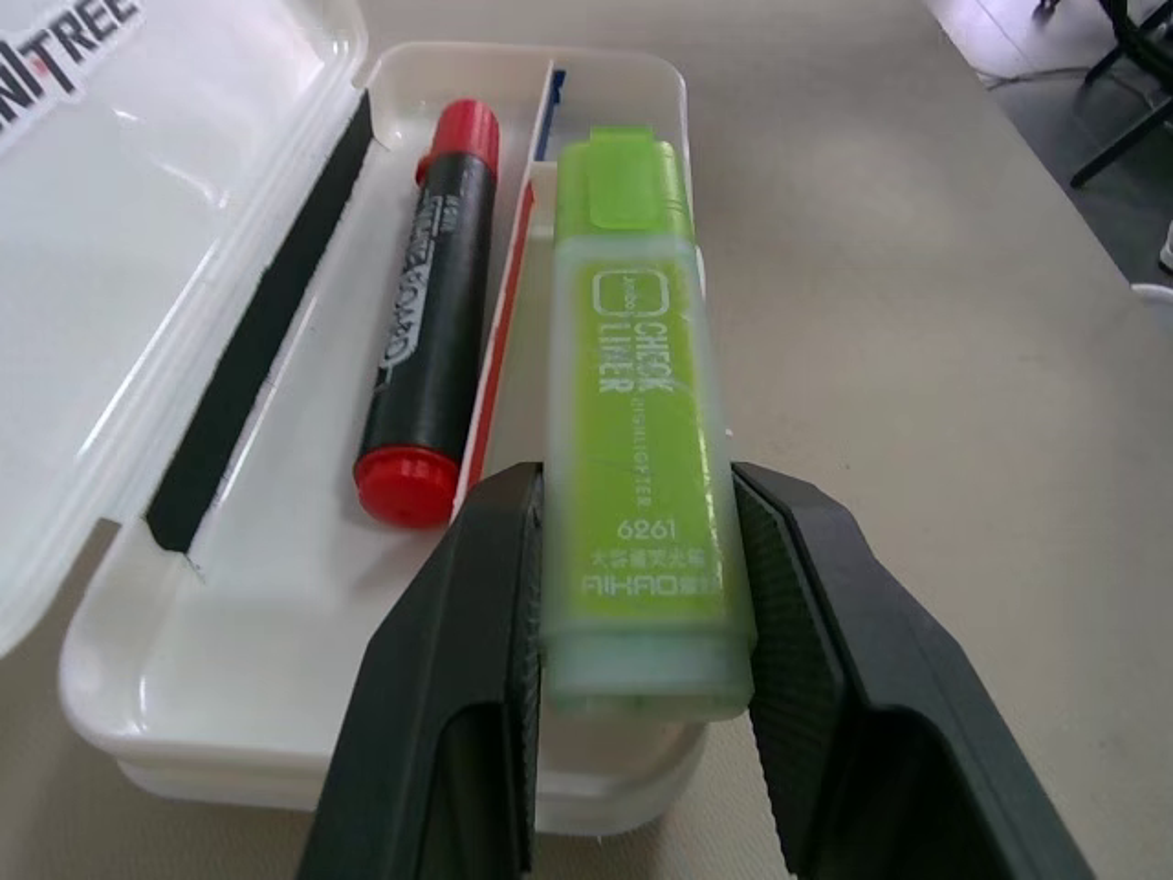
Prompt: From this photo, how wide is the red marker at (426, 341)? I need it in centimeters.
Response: 1.7 centimeters

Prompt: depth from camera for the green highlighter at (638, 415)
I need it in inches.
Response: 3.7 inches

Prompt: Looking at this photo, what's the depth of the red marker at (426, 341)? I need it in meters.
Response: 0.135 meters

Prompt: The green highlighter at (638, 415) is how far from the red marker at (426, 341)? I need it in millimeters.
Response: 57 millimeters

